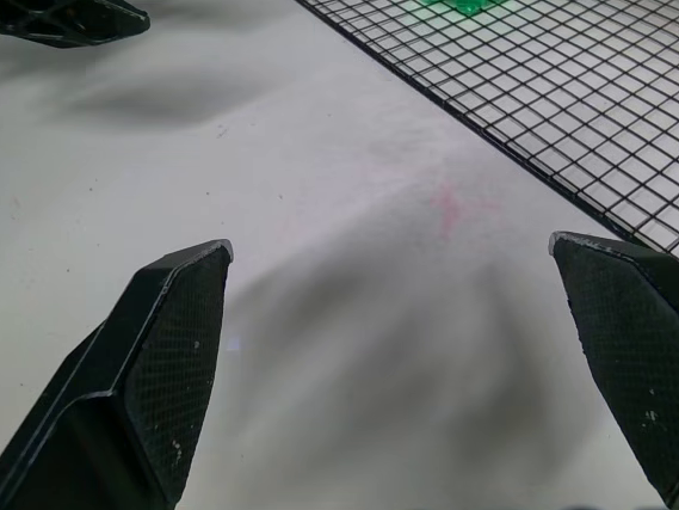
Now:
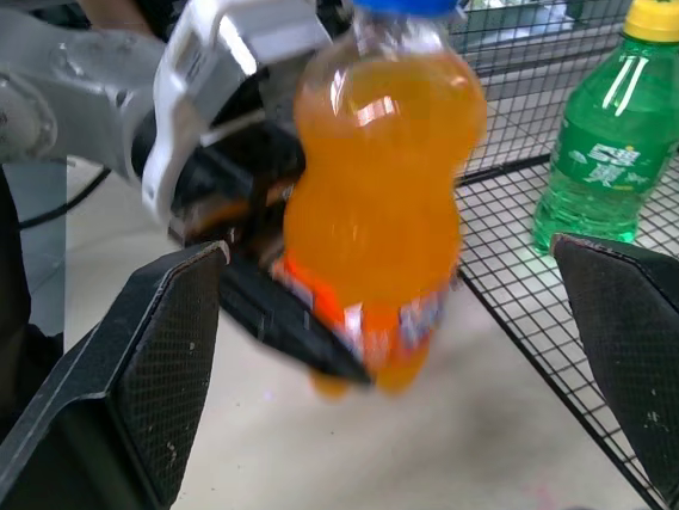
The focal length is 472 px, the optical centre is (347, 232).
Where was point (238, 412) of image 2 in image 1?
[91, 196]
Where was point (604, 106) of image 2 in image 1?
out of view
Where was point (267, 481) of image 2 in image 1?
[136, 252]
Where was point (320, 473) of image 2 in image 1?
[200, 233]
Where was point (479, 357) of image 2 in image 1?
[372, 102]
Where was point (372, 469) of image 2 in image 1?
[262, 219]
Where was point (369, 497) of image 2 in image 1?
[261, 244]
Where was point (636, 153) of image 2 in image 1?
out of view
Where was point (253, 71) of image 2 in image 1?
out of view
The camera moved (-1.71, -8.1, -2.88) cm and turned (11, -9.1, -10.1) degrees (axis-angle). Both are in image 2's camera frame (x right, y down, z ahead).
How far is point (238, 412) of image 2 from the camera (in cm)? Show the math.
Match in image 1: (91, 196)
Lens distortion: small
With the camera's turn undone = (91, 196) rotated by (-11, 9.1, 10.1) degrees = (183, 251)
Parallax in y = 251 - 412 = -161 px
Pixels from centre = 251 - 232 = 19 px
Depth = (focal length * move down - pixels from centre * move ahead) / parallax = (472 * (-8.1) - 19 * (-2.88)) / (-161) = (-3823.2 - (-54.72)) / (-161) = -3768.48 / (-161) = 23.4 cm
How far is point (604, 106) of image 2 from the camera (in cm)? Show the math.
Match in image 1: out of view, so can't triangulate
Estimated depth ≈ 24.4 cm
